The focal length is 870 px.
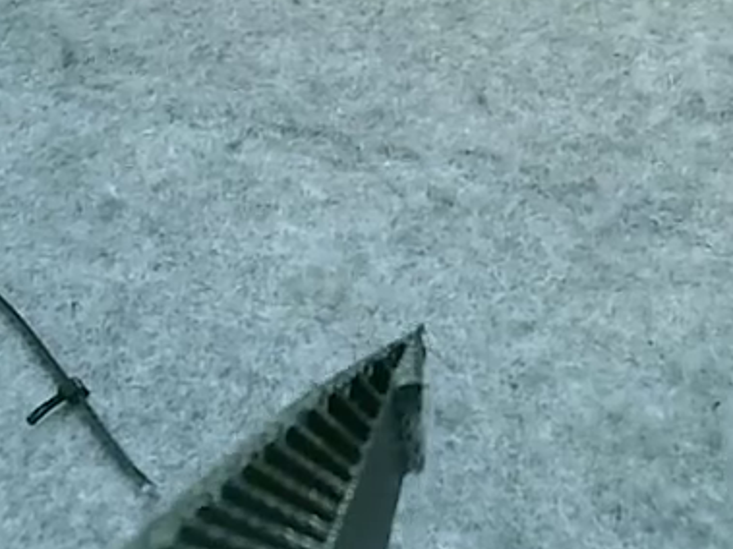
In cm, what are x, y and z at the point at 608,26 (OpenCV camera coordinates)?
(6.8, -7.0, 23.7)

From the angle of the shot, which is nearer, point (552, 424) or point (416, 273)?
point (552, 424)

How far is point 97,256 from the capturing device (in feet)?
0.763

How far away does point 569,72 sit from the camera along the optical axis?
231 millimetres

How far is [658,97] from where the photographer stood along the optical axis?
222mm

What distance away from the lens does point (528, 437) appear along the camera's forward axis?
0.186m

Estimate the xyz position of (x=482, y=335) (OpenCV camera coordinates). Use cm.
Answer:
(2.7, 1.4, 19.9)

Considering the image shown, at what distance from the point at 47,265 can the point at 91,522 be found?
70 mm

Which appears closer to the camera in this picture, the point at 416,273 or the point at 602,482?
the point at 602,482

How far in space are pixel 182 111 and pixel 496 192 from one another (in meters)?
0.094

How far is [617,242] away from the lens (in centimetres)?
20.4

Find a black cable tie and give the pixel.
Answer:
(70, 391)

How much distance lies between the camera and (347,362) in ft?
0.667

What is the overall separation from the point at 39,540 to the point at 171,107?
119 millimetres

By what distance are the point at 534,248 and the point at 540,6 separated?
0.266 ft

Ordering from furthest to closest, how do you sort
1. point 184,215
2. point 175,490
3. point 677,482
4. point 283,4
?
point 283,4
point 184,215
point 175,490
point 677,482

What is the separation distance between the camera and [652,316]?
19.3 cm

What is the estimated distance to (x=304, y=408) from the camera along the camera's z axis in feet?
0.370
